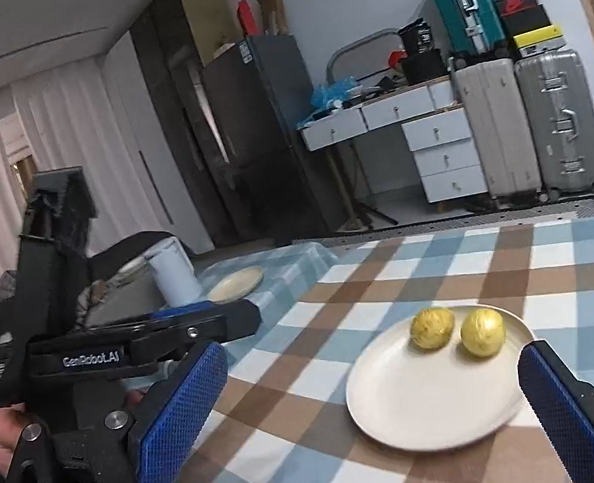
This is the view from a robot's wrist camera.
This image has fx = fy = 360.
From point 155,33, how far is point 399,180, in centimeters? 241
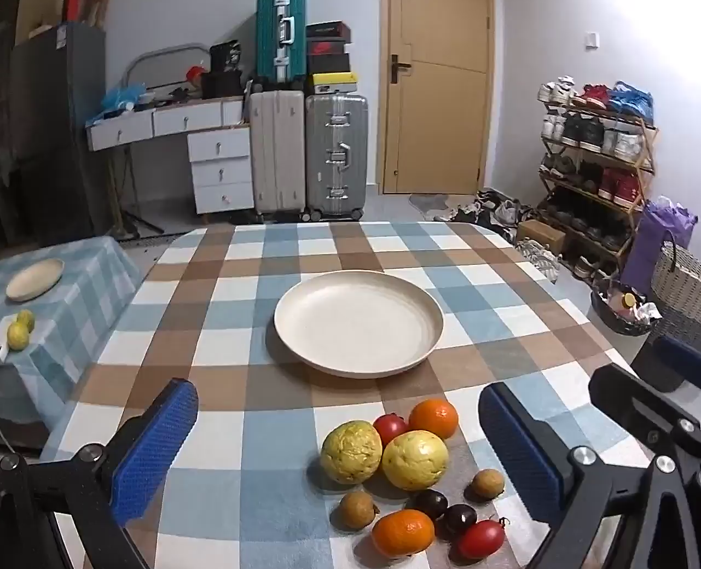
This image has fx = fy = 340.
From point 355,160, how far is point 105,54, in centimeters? 194
